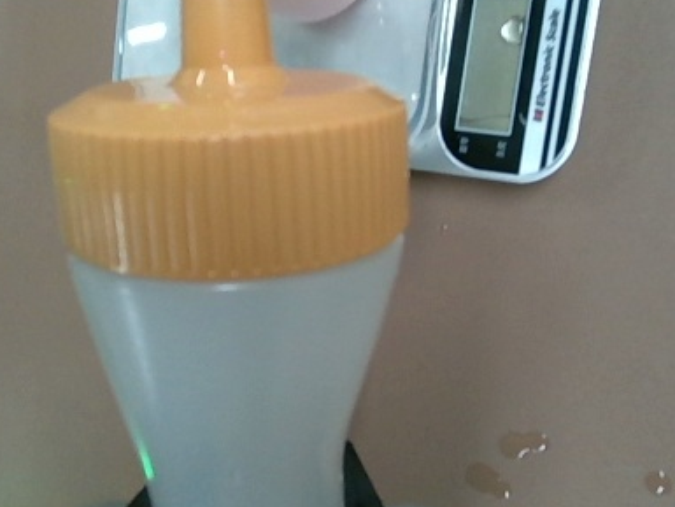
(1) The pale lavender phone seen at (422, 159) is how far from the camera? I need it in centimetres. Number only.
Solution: Not in frame.
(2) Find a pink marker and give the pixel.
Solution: Can't see any pink marker.
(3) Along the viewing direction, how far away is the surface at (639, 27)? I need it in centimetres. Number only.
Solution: 25.9
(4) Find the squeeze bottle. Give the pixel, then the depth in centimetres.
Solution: (251, 402), 9.2 cm
